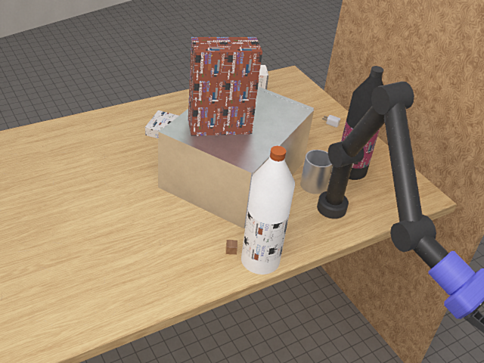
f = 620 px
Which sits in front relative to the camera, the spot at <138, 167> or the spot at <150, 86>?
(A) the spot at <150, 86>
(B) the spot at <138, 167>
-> B
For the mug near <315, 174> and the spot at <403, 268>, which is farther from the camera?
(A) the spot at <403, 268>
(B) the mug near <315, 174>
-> A
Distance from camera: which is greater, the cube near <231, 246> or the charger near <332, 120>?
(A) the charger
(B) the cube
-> A
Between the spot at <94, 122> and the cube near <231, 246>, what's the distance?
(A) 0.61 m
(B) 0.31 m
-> A
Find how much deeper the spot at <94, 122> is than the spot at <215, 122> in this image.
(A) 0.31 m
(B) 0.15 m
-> A
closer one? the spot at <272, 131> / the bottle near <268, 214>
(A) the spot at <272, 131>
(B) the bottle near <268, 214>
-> B
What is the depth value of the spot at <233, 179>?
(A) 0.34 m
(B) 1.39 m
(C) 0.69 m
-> B
